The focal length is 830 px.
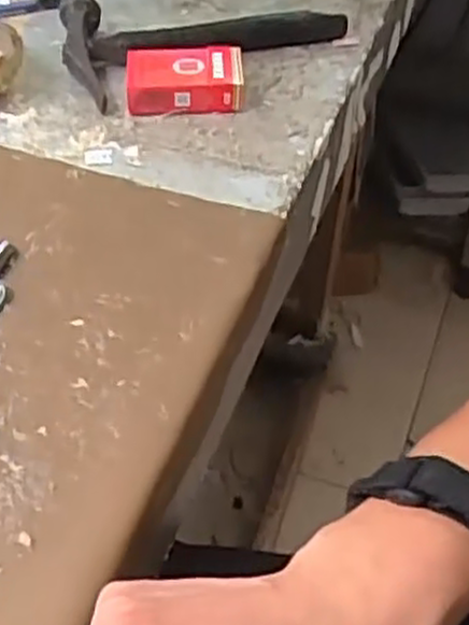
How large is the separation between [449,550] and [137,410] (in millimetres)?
190

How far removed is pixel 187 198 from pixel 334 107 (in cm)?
15.6

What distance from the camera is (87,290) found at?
0.50m

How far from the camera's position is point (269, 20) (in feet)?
2.28

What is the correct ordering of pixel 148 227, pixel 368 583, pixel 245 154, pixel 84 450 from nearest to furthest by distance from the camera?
pixel 368 583
pixel 84 450
pixel 148 227
pixel 245 154

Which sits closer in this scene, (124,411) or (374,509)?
(374,509)

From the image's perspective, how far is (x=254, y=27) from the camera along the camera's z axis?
0.69 meters

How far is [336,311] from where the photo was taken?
1448mm

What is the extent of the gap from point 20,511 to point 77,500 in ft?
0.09

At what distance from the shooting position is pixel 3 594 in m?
0.37

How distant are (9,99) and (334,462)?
2.711 feet

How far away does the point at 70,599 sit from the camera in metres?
0.37

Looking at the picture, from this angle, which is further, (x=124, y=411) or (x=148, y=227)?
(x=148, y=227)

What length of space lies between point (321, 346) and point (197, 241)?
80.4 centimetres

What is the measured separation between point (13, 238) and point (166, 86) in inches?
6.92

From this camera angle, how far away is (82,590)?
0.38m

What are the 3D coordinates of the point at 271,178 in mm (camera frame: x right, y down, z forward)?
(25, -93, 579)

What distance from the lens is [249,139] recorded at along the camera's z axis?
608mm

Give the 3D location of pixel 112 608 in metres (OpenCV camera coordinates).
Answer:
(-0.039, 0.094, 0.263)

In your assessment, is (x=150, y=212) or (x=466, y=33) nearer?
(x=150, y=212)

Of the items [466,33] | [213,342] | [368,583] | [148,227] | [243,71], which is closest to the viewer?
[368,583]

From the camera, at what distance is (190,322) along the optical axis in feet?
1.58

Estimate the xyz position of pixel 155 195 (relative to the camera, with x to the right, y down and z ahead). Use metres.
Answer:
(-0.054, -0.080, 0.563)
